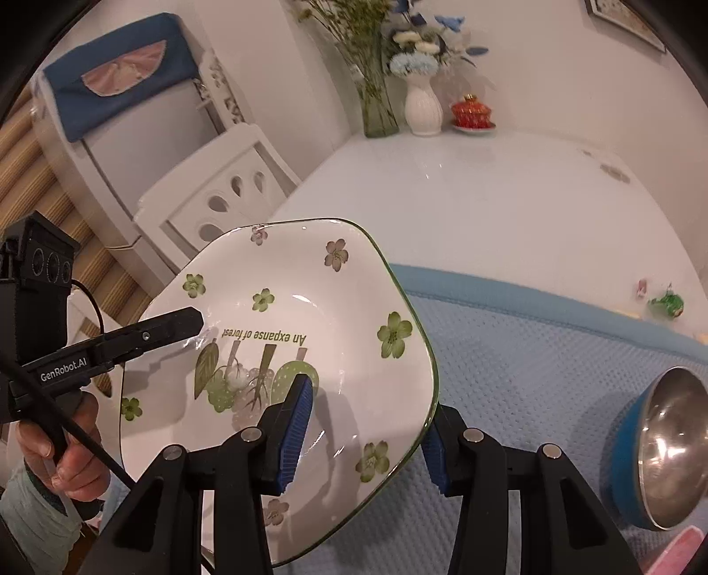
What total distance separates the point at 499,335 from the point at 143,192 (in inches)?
37.97

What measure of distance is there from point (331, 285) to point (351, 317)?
24 millimetres

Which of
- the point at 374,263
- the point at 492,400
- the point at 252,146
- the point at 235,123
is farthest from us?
the point at 235,123

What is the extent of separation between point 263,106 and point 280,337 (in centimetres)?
68.3

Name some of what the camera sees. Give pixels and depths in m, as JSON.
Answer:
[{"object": "plate", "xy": [288, 310], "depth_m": 0.158}, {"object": "mat", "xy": [531, 363], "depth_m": 0.182}]

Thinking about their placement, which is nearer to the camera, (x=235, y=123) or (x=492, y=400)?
(x=492, y=400)

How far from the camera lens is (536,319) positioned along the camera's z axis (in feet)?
0.659

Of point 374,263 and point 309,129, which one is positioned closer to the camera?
point 374,263

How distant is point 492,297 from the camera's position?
0.226m

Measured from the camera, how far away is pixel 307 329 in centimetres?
14.8

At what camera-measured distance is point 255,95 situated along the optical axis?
0.494 m

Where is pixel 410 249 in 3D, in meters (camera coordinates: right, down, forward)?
(0.062, -0.073, 0.302)

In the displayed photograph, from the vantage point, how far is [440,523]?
0.440 feet

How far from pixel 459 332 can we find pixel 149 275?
1.016 m

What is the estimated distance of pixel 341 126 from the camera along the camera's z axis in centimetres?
59.1

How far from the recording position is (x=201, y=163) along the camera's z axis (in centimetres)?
38.7

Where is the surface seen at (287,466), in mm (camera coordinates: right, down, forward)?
(-20, 45, 69)

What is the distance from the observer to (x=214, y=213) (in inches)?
16.96
